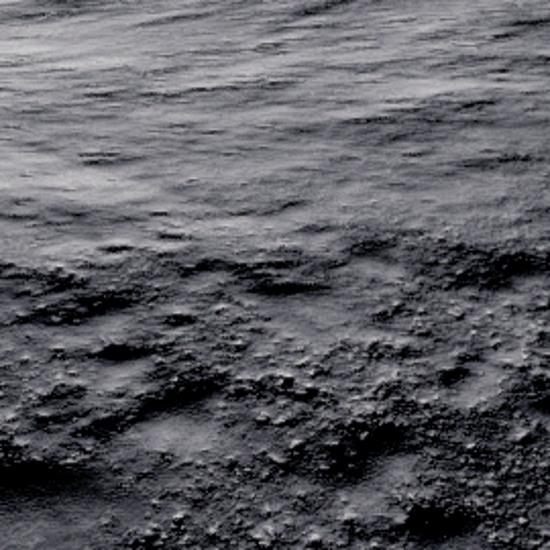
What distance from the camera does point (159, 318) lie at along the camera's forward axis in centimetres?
875

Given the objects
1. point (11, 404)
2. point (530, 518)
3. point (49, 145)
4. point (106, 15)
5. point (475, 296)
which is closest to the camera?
point (530, 518)

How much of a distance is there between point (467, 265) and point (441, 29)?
17471 millimetres

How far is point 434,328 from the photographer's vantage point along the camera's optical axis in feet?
27.5

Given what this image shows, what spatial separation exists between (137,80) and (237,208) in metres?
10.8

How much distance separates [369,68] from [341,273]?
1247 centimetres

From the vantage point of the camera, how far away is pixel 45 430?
708 cm

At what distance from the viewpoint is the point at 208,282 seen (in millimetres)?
9510

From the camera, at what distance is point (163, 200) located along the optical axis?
12.1m

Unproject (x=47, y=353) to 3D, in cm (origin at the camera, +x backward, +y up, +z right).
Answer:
(-814, -90, -270)

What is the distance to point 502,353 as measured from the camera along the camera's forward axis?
25.9 ft

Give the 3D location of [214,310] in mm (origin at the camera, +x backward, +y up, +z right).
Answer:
(-8909, -445, -779)

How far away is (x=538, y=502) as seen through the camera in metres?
6.13

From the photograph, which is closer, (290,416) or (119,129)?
(290,416)

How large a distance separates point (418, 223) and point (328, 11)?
74.1 ft

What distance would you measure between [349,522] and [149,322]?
3.85 metres

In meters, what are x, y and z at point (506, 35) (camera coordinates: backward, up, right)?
(-22.24, 8.62, 8.32)

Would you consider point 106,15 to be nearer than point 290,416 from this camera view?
No

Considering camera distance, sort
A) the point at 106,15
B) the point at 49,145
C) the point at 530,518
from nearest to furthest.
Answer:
the point at 530,518 → the point at 49,145 → the point at 106,15

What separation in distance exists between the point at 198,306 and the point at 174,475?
2.89m

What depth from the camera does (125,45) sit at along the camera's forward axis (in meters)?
27.0

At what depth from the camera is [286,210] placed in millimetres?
11542

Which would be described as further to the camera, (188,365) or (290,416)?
(188,365)
